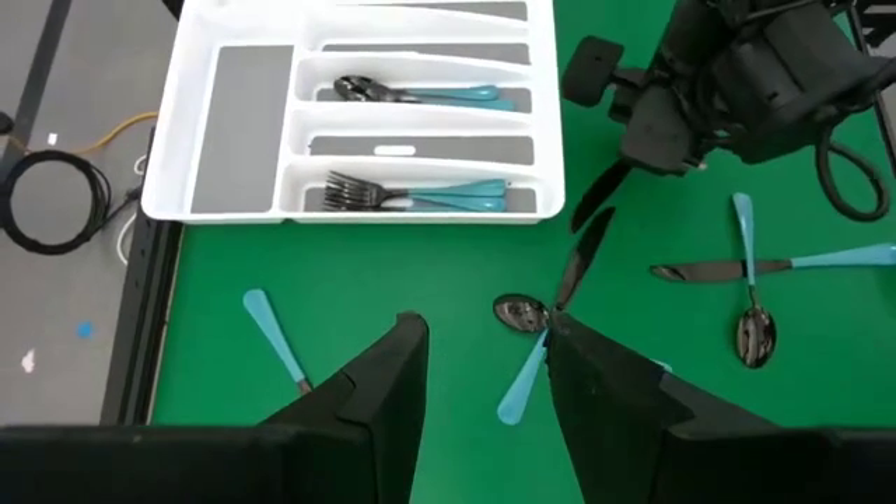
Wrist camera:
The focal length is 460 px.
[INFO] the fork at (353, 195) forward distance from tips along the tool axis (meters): 0.339
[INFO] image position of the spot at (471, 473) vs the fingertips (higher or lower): lower
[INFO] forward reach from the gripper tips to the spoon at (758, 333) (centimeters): 25.9
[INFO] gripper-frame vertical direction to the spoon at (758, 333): down
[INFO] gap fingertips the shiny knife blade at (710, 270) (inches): 15.6
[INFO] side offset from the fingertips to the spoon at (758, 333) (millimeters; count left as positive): -264
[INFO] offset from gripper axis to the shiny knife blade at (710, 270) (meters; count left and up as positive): [-0.235, -0.104]
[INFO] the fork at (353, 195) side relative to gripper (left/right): left
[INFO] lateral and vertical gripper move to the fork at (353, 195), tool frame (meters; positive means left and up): [0.107, -0.039]
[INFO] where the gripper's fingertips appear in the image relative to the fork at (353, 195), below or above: below
